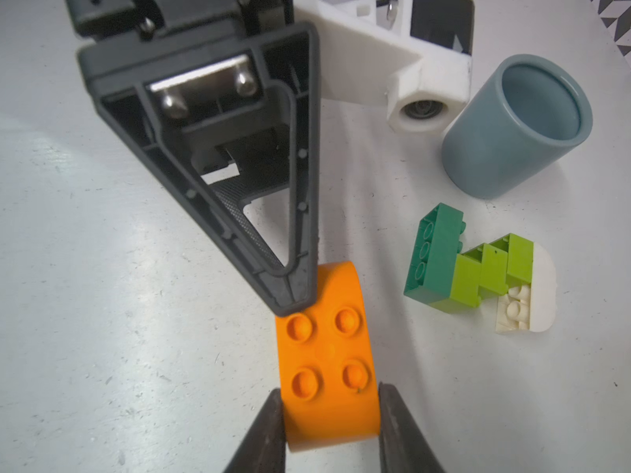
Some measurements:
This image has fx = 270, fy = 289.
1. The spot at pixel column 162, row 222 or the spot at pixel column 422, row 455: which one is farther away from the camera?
The spot at pixel column 162, row 222
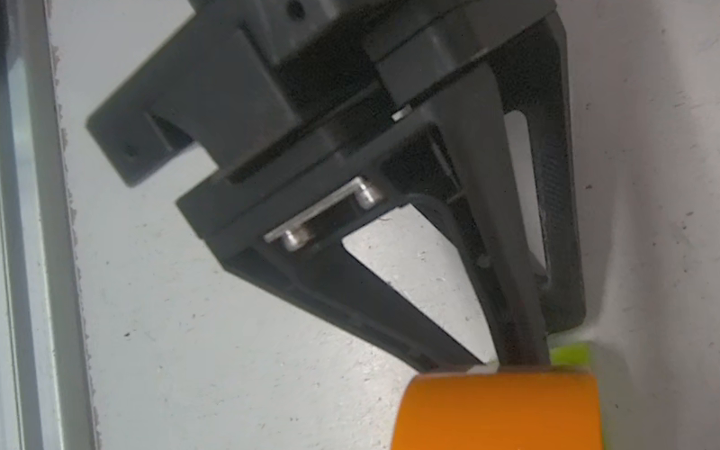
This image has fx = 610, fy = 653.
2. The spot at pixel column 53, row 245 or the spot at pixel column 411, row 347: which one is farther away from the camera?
The spot at pixel column 53, row 245
